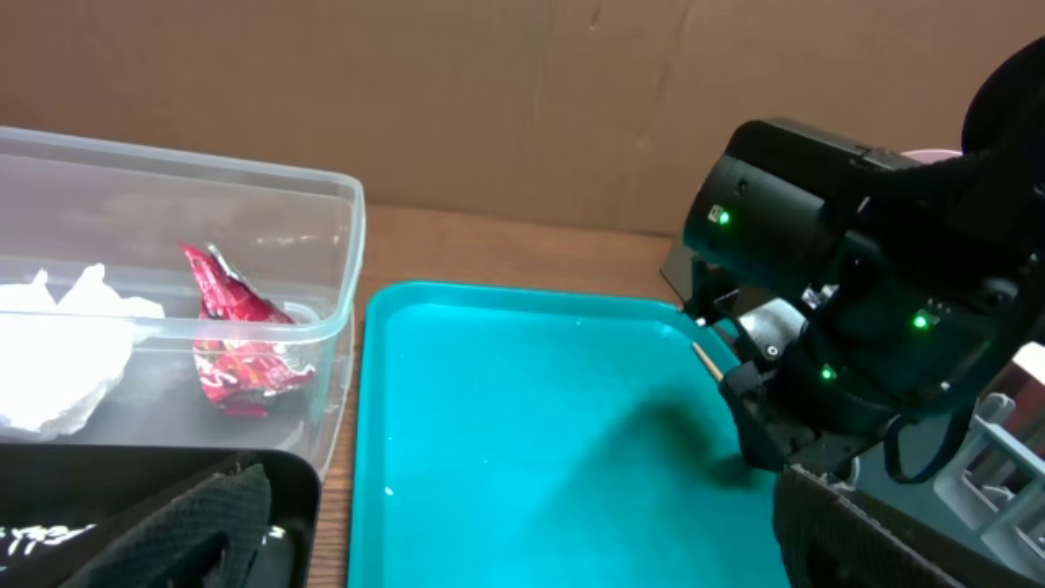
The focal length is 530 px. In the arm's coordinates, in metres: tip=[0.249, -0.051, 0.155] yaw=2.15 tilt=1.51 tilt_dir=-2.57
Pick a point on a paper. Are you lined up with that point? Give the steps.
Paper: pixel (67, 353)
Going straight down, the gripper lands: below the picture
Gap right in the picture ≈ -0.165 m
Gap up in the picture ≈ 0.103 m
Picture right, in the arm's axes = (cos(yaw), sin(yaw)) = (cos(2.15), sin(2.15)) = (-0.547, 0.837)
Picture up, in the arm's axes = (-sin(yaw), cos(yaw)) = (-0.837, -0.547)
Move = gap right × picture right + gap up × picture up = -0.165 × (-0.547, 0.837) + 0.103 × (-0.837, -0.547) = (0.004, -0.194) m
Goal = tip + move = (0.249, -0.051) + (0.004, -0.194) = (0.253, -0.245) m
Distance to move = √(0.004² + (-0.194)²) = 0.194 m
Lined up (within 0.02 m)? 0.194 ≥ 0.02, so no
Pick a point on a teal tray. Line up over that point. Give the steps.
Teal tray: pixel (552, 474)
Going straight down, the gripper lands: below the picture
Gap right in the picture ≈ 0.057 m
Gap up in the picture ≈ 0.155 m
Picture right, in the arm's axes = (cos(yaw), sin(yaw)) = (cos(2.15), sin(2.15)) = (-0.547, 0.837)
Picture up, in the arm's axes = (-sin(yaw), cos(yaw)) = (-0.837, -0.547)
Move = gap right × picture right + gap up × picture up = 0.057 × (-0.547, 0.837) + 0.155 × (-0.837, -0.547) = (-0.161, -0.037) m
Goal = tip + move = (0.249, -0.051) + (-0.161, -0.037) = (0.088, -0.088) m
Distance to move = √((-0.161)² + (-0.037)²) = 0.165 m
Lined up before the move (within 0.02 m)? 0.165 ≥ 0.02, so no
